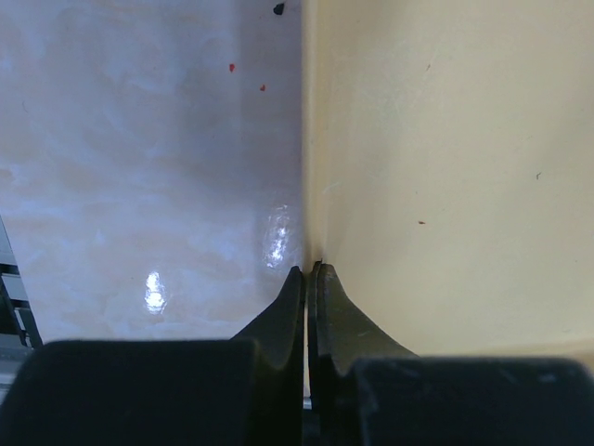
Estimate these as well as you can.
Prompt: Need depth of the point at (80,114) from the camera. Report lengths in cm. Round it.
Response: Looks like 14 centimeters.

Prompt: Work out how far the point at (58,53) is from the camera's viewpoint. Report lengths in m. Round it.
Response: Around 0.13 meters.

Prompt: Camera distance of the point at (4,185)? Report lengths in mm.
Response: The depth is 161 millimeters.

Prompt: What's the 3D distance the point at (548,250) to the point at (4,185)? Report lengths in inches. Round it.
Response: Somewhere around 9 inches.

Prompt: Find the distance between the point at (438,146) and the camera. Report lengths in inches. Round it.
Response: It's about 5 inches away.

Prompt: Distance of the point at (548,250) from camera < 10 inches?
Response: yes

